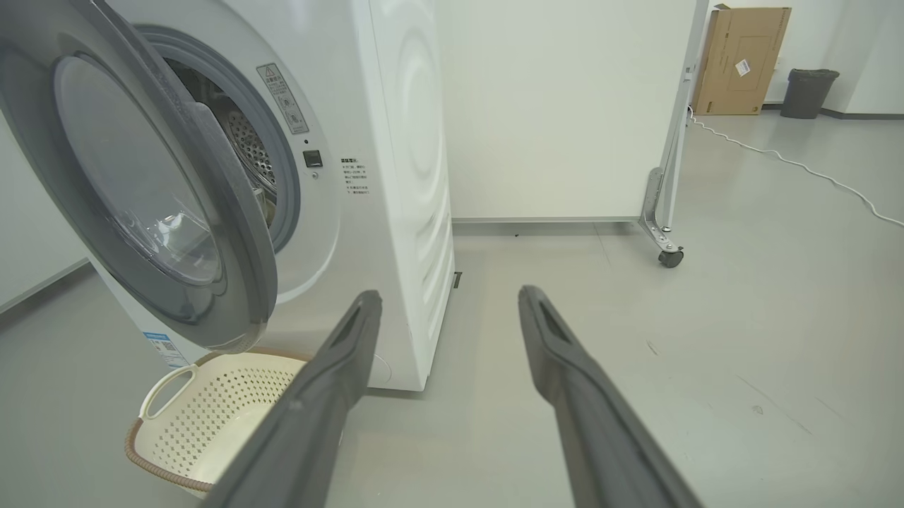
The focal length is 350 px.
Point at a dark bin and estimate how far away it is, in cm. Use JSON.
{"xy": [809, 92], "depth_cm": 231.0}
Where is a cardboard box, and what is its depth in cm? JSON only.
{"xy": [741, 59], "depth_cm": 217.0}
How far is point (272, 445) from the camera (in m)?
0.063
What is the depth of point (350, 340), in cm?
9.2
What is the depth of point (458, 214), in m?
1.133
